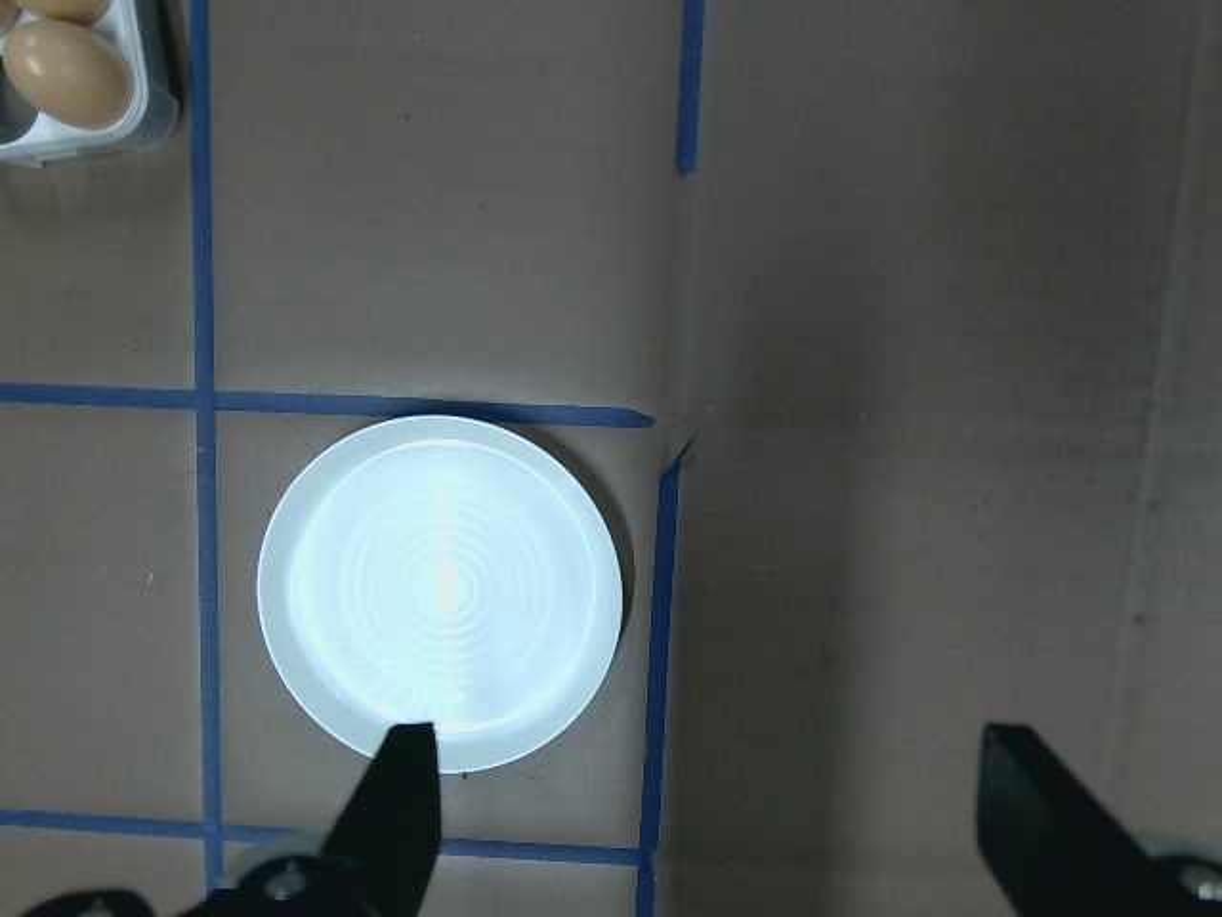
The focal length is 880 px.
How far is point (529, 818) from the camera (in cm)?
47.4
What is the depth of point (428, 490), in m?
0.447
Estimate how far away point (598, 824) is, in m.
0.473
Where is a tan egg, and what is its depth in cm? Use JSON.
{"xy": [69, 71], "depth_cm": 38.0}
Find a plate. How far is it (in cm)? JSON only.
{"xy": [440, 564], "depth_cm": 45.3}
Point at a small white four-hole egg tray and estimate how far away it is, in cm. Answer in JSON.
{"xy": [35, 138], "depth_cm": 40.7}
